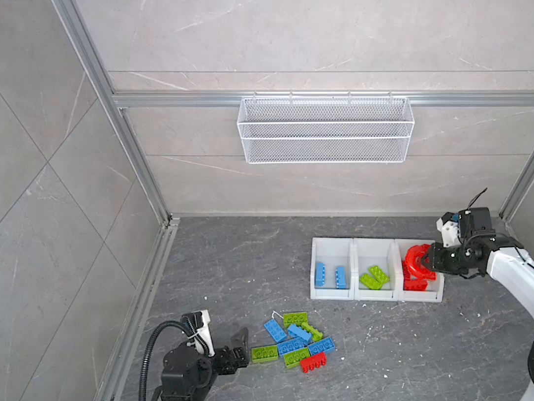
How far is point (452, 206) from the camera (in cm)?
125.7
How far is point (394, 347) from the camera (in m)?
0.933
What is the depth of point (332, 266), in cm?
108.6
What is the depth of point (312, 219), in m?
1.229
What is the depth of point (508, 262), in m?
0.626
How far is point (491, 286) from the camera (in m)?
1.058
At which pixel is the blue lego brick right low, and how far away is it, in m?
(341, 278), 1.031 m
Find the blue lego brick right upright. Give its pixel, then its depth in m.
(320, 268), 1.051 m
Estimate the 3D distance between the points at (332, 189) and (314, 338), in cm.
49.9
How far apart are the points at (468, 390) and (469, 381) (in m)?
0.022
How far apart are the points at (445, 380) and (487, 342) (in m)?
0.167
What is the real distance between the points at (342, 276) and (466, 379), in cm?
41.0
